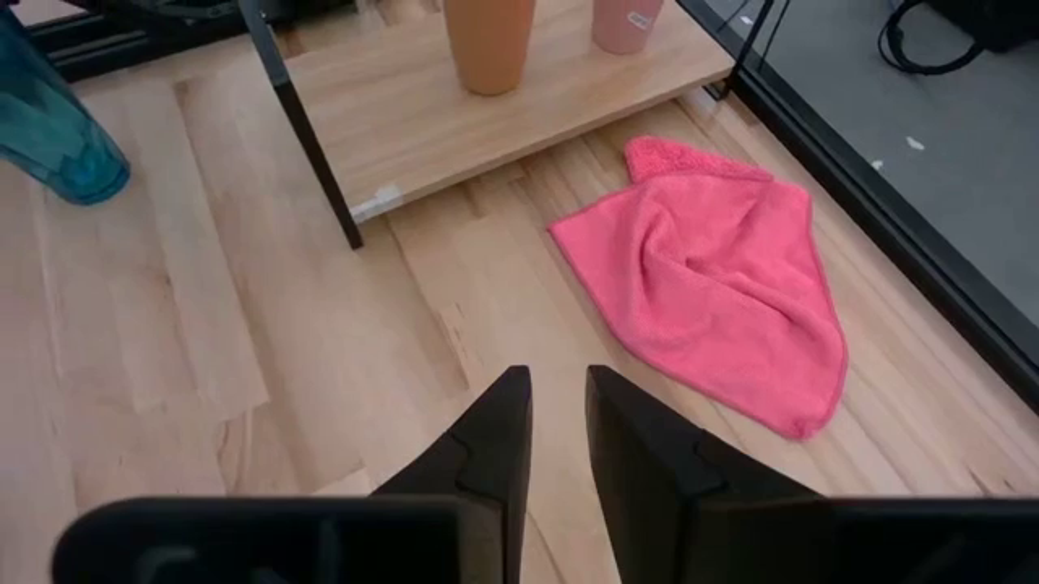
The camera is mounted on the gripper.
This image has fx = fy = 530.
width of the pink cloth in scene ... 236 millimetres
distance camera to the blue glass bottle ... 418 millimetres
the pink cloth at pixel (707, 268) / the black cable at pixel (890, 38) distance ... 2077 millimetres
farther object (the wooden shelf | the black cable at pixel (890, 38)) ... the black cable
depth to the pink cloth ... 442 millimetres
